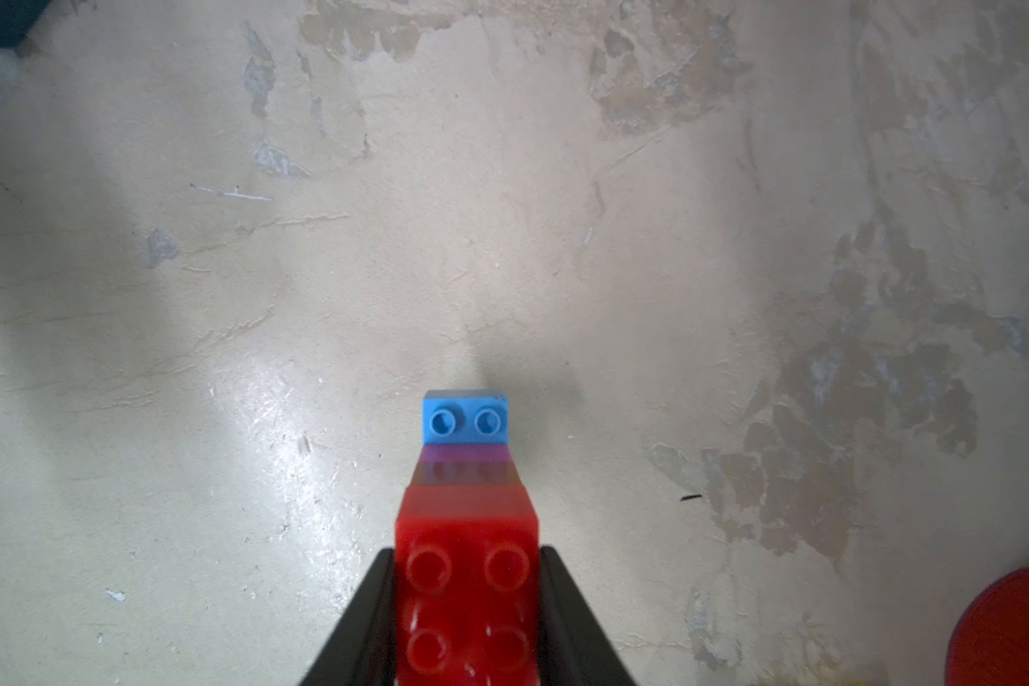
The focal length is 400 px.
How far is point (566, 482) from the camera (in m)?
0.21
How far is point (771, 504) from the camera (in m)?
0.21
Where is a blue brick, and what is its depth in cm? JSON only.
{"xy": [465, 416], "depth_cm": 14.0}
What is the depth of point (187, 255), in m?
0.20
